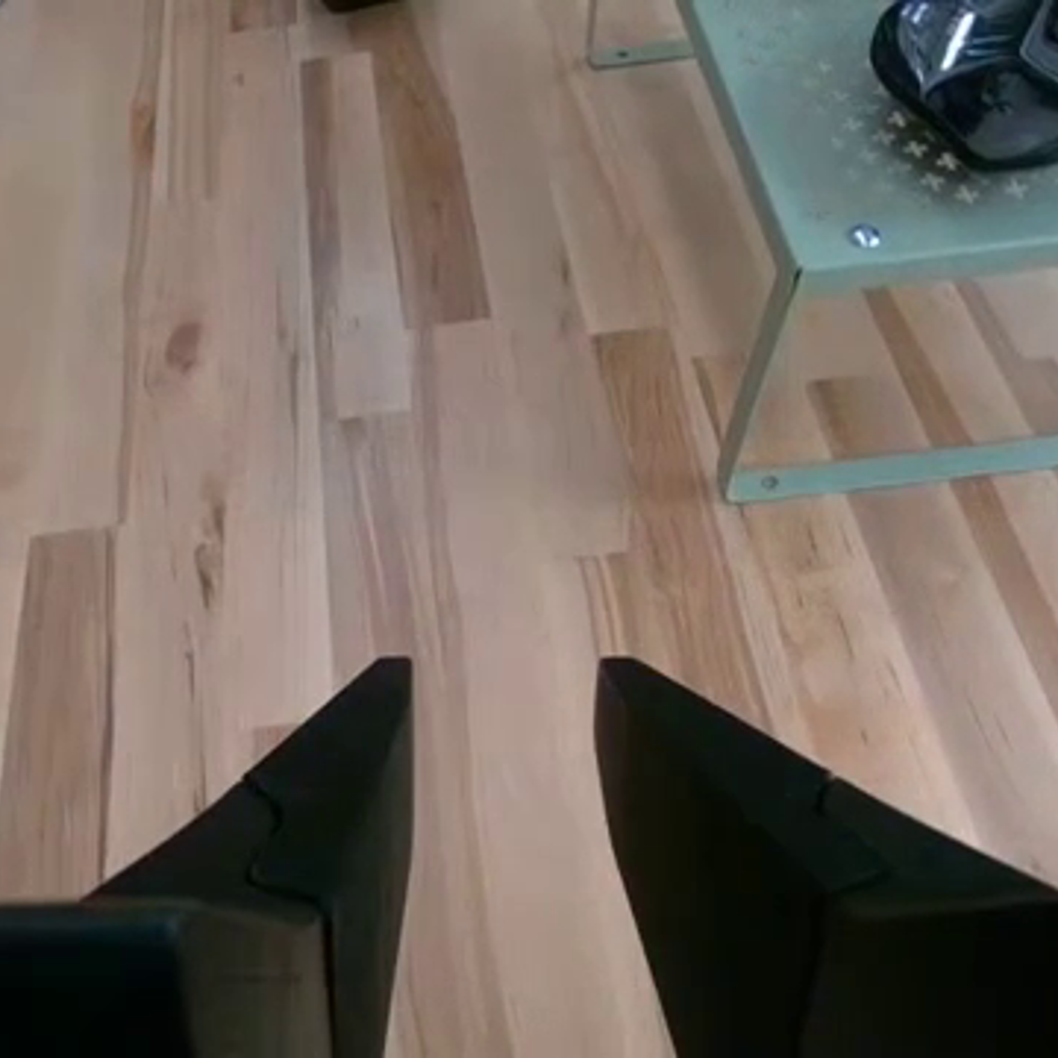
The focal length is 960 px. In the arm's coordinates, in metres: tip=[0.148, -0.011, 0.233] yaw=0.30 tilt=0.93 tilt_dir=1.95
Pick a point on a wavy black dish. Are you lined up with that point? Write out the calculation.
Wavy black dish: pixel (1038, 77)
Going straight down, the gripper lands at: (533, 978)
Offset right in the image ≈ 0.168 m
Offset up in the image ≈ 0.229 m
Image right, in the arm's axes = (cos(yaw), sin(yaw)) = (cos(0.30), sin(0.30)) = (0.955, 0.296)
Image up, in the arm's axes = (-sin(yaw), cos(yaw)) = (-0.296, 0.955)
Move = offset right · image right + offset up · image up = 0.168 · (0.955, 0.296) + 0.229 · (-0.296, 0.955) = (0.093, 0.268) m
Goal = tip + move = (0.148, -0.011) + (0.093, 0.268) = (0.241, 0.257) m
Distance to move = √(0.093² + 0.268²) = 0.284 m
Lined up (within 0.02 m)? 0.284 ≥ 0.02, so no
